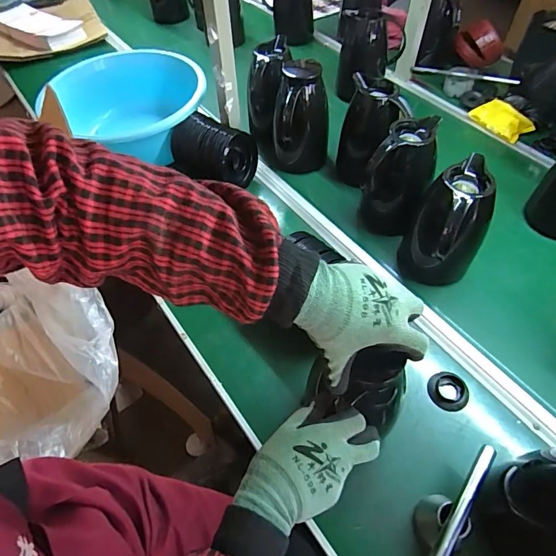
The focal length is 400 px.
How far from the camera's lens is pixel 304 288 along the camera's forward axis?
0.31m

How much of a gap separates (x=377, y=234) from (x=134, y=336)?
1089mm

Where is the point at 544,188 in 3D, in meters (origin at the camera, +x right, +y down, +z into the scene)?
(0.502, -0.168, 0.746)

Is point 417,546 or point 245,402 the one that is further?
point 245,402

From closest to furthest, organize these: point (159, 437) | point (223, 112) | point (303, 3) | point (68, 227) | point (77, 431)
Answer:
1. point (68, 227)
2. point (77, 431)
3. point (223, 112)
4. point (303, 3)
5. point (159, 437)

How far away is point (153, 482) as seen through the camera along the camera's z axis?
0.58m

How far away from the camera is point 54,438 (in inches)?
23.53

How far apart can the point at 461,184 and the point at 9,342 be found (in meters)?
0.78

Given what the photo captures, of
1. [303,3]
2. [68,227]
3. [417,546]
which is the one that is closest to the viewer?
[68,227]

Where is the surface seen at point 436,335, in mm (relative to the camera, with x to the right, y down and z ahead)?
(262, 94, 651)

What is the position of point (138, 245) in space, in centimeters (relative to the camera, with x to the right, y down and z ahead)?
(-11.1, -2.6, 31.3)

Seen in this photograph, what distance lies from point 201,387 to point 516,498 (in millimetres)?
1160

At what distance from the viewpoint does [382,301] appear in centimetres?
35.2

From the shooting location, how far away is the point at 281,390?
0.65 meters

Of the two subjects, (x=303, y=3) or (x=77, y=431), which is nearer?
(x=77, y=431)

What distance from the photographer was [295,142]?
3.166 ft

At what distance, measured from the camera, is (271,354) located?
2.271 ft

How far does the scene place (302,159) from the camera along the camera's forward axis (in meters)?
0.97

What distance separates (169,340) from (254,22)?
1.17 m

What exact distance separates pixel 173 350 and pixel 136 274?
1233mm

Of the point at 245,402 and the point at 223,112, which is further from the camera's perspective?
the point at 223,112

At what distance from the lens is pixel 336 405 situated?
430 mm

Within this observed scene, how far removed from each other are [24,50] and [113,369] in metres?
1.29
